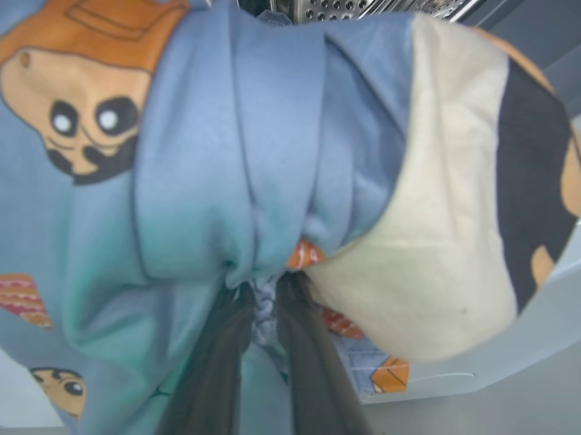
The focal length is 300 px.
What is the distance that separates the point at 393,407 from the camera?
35.2 centimetres

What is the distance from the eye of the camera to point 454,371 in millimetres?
288

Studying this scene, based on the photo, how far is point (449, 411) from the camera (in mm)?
361

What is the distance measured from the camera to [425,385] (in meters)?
0.31

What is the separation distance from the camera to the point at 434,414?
1.168ft

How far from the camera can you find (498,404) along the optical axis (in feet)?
1.23
